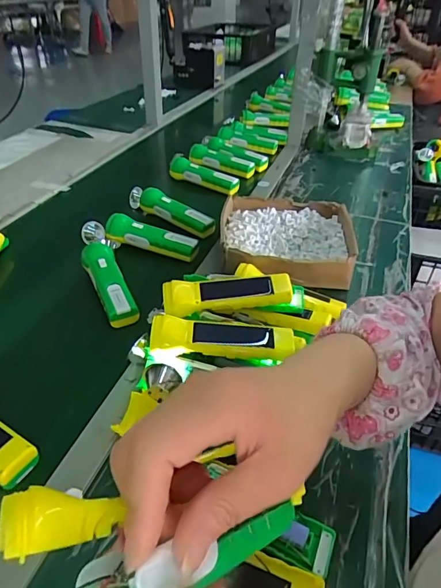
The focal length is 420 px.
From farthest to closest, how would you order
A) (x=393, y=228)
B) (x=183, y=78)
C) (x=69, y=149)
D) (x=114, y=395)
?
(x=183, y=78) → (x=69, y=149) → (x=393, y=228) → (x=114, y=395)

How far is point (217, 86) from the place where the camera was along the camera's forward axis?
1857 mm

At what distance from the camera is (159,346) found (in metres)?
0.47

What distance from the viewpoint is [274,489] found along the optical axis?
0.19 metres

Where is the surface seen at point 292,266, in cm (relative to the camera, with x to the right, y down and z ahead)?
(10.8, -4.1, 62.9)

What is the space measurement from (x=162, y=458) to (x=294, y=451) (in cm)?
6.7

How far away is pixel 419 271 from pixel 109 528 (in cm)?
91.1

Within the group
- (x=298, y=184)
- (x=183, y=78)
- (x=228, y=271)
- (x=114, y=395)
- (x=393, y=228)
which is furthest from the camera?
(x=183, y=78)

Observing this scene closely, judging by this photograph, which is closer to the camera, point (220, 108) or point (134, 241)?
point (134, 241)

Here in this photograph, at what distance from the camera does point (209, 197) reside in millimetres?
968

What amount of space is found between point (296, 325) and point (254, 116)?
100.9 centimetres

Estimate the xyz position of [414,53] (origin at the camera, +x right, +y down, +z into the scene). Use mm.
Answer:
(1034, -1283, 2226)

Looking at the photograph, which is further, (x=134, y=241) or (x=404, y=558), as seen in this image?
(x=134, y=241)

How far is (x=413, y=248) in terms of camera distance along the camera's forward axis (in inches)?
48.45

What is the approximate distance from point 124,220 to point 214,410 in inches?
24.25

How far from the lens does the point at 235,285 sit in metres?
0.54

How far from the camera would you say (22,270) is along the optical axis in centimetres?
75.1

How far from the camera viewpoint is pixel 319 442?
20.5cm

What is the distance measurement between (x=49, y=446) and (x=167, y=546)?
1.304 ft

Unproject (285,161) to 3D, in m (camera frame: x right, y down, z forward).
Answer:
(0.190, -0.390, 1.224)

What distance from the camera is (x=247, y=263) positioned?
624 millimetres

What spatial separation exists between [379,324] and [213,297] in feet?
0.82
